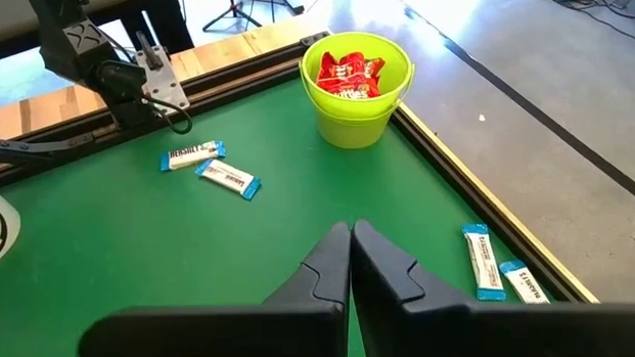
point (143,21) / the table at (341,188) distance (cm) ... 60.2
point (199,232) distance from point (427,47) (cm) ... 209.5
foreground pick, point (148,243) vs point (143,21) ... point (148,243)
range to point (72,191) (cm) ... 47.2
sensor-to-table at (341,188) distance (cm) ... 47.6
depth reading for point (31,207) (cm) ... 45.8
